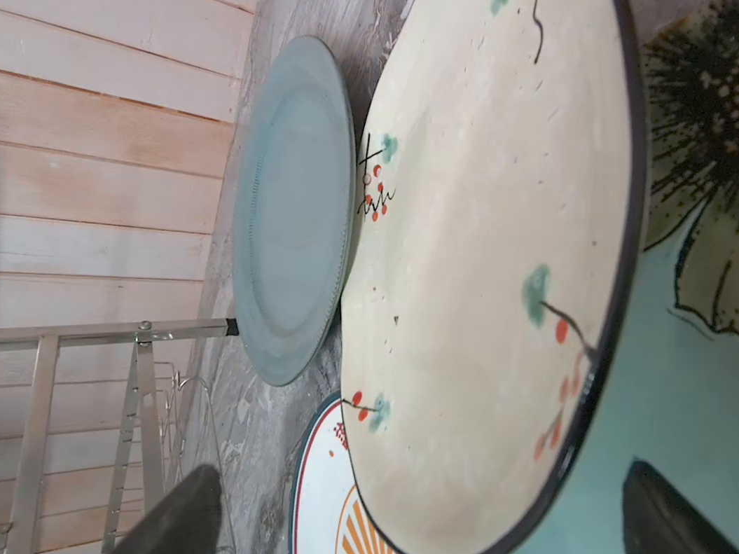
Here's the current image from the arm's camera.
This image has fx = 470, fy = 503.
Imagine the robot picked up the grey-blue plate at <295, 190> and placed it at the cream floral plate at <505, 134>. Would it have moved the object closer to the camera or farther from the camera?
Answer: Closer
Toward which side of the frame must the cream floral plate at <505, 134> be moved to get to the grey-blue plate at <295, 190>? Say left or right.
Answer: Left
